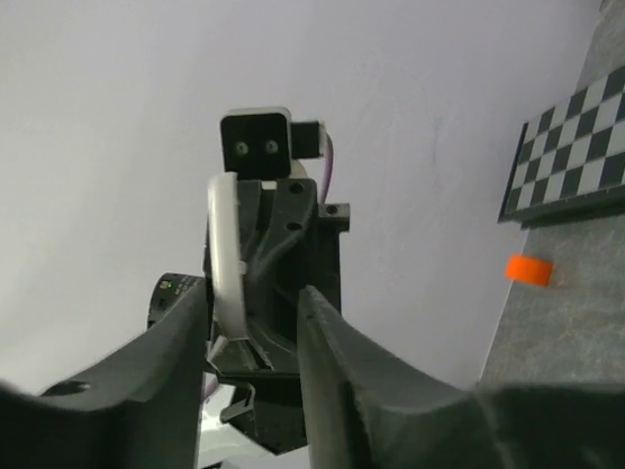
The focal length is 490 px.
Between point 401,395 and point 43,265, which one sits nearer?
point 401,395

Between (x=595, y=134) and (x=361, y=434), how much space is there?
1.970ft

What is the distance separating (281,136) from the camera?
28.7 centimetres

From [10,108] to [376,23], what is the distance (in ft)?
2.06

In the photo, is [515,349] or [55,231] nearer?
[515,349]

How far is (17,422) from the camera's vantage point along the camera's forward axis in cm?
3.8

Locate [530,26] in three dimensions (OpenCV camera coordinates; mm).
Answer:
(334, -323, 795)

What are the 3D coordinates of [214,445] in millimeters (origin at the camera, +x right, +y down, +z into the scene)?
(-82, 177, 397)

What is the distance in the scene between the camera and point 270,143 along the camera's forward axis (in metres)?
0.29

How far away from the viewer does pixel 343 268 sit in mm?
815

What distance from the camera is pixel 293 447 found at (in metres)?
0.36

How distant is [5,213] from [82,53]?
0.31m

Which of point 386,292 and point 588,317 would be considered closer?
point 588,317

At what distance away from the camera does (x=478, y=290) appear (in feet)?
2.68

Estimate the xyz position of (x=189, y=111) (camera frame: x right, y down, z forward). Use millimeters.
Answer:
(-205, -203, 789)

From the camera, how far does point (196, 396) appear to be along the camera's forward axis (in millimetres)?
121

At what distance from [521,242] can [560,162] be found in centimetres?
16.9

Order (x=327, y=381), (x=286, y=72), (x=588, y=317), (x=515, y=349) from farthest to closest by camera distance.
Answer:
(x=286, y=72) > (x=515, y=349) > (x=588, y=317) > (x=327, y=381)

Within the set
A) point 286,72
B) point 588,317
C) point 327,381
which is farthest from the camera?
point 286,72

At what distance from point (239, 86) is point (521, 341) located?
1.840 ft

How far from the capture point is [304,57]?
0.79m

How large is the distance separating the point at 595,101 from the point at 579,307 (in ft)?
0.77

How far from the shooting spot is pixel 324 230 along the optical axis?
270 mm
